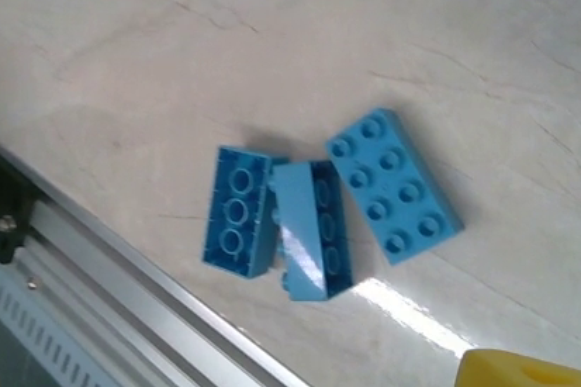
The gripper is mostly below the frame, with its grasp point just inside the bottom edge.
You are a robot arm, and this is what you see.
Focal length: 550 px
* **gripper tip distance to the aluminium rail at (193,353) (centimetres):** 25.0
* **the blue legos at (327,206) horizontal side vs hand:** right
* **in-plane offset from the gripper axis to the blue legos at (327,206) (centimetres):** right by 5.0, down by 5.6
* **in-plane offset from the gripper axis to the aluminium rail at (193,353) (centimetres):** left by 1.5, down by 17.2
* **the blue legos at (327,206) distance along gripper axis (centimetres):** 15.8
